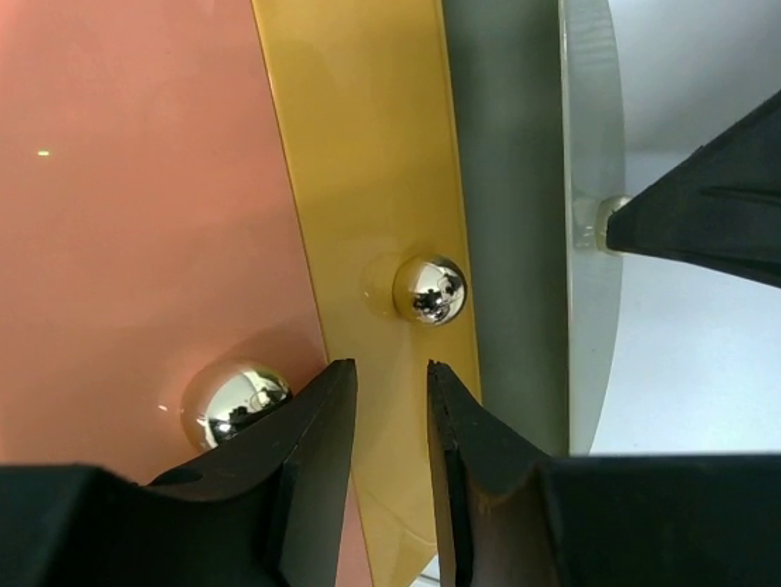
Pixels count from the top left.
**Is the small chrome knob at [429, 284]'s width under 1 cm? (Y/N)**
N.

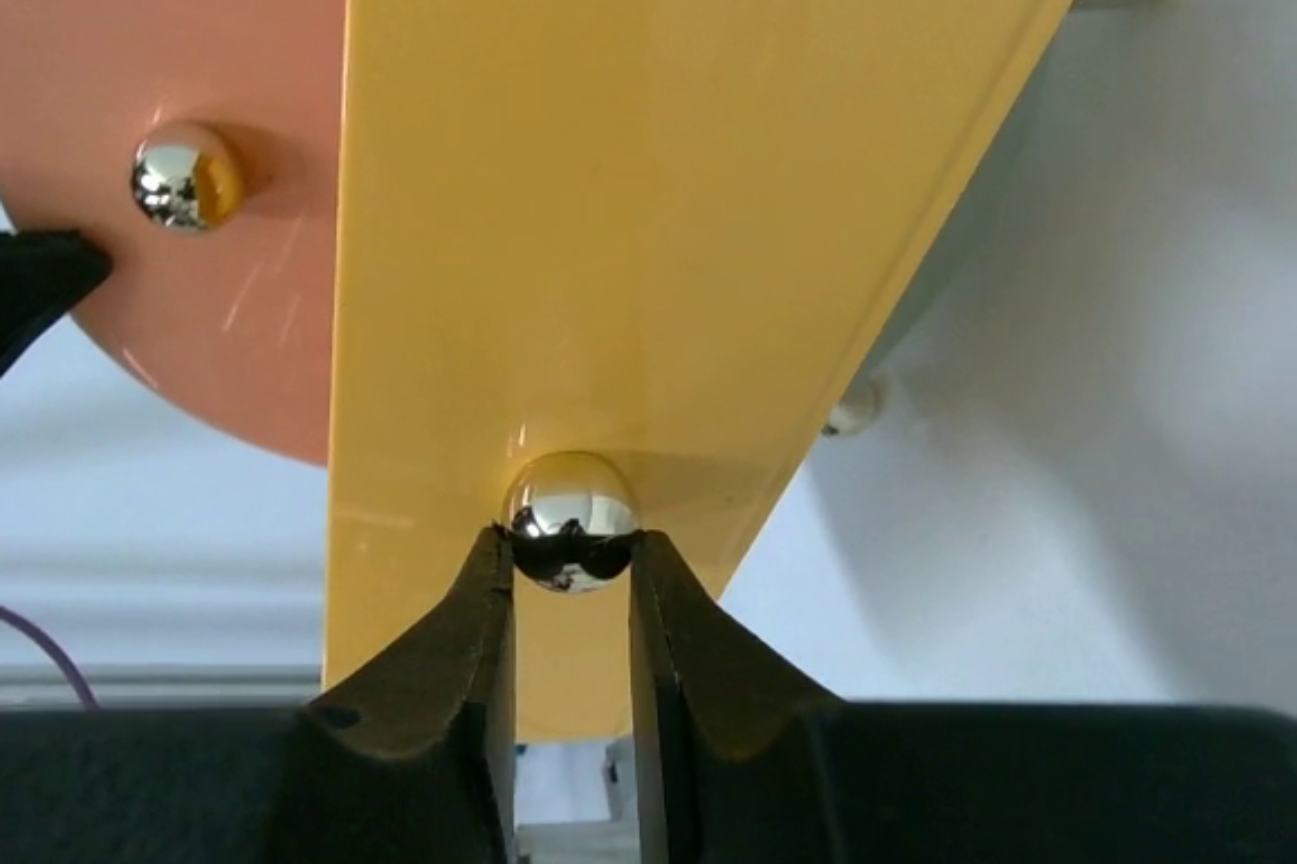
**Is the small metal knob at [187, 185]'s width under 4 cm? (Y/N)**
Y.

